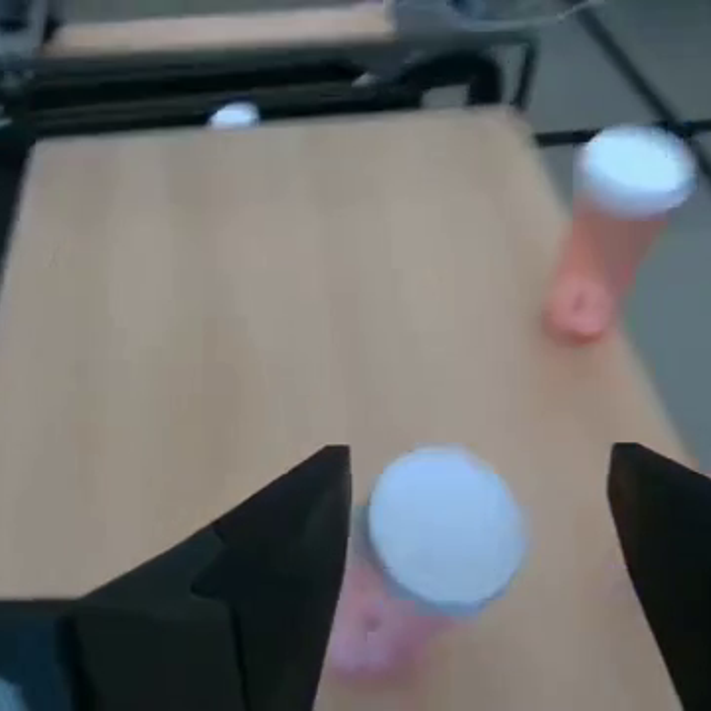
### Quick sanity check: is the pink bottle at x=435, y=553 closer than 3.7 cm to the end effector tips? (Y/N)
Y

